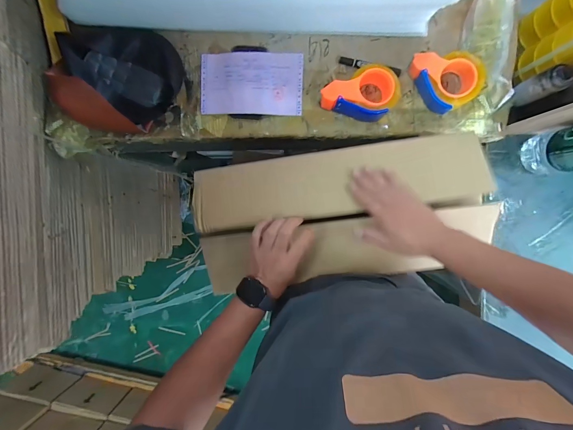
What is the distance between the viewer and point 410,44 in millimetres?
652

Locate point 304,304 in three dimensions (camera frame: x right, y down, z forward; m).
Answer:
(0.028, 0.136, 0.430)

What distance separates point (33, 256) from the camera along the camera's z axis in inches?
24.17

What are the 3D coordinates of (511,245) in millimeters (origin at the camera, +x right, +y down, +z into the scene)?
(594, 80, 742)

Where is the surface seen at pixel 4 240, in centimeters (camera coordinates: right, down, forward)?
(-53.8, 4.9, 53.7)

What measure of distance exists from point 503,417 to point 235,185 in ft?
1.54

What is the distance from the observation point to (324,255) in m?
0.57

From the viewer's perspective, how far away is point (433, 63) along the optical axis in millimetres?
591

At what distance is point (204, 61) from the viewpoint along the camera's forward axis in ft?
2.12

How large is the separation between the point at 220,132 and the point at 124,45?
29.0cm

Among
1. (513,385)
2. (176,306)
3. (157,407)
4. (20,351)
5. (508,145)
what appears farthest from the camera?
(176,306)

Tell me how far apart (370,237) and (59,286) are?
76.4cm

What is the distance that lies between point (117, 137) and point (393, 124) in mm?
647

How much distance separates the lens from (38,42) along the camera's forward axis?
0.61 metres

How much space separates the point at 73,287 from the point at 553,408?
3.109 feet

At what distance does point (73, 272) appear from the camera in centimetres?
76.0

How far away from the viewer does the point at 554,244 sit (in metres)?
0.74

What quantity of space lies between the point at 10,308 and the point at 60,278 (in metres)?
0.16

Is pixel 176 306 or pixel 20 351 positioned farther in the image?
pixel 176 306

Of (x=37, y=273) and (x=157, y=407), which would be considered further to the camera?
(x=37, y=273)

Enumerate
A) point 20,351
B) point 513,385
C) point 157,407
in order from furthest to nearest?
point 20,351
point 157,407
point 513,385

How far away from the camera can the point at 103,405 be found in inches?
52.20

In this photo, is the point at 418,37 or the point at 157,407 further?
the point at 418,37
